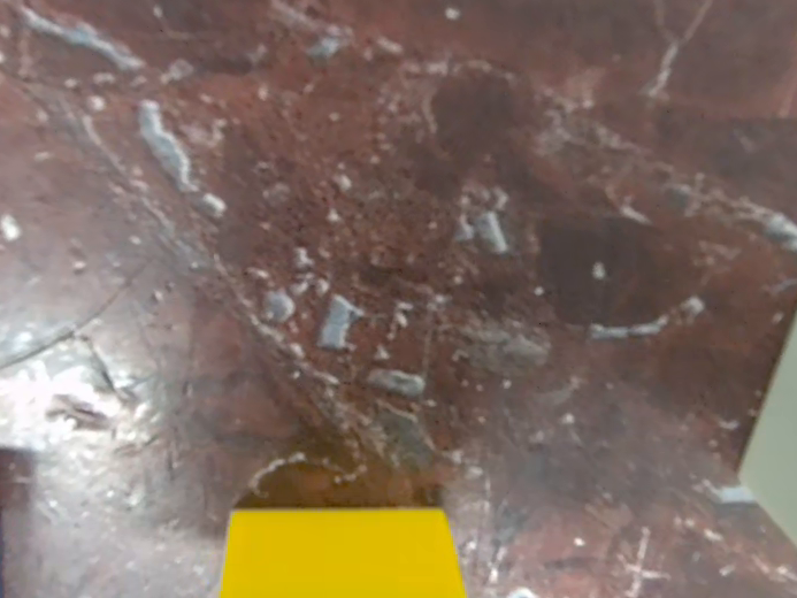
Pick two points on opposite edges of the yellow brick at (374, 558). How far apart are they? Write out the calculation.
Actual size: about 3.1 cm
Edges: (224, 560), (457, 558)
Apparent size = sqrt((457 - 224)^2 + (560 - 558)^2) = 233 px
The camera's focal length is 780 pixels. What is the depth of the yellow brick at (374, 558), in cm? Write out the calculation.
Distance = focal length * actual size / apparent size = 780 * 3.1 / 233 = 10.4 cm
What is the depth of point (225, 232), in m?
0.102
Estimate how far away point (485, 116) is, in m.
0.099
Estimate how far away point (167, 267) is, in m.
0.103
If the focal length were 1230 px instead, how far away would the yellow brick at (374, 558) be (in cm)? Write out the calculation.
Distance = focal length * actual size / apparent size = 1230 * 3.1 / 233 = 16.4 cm
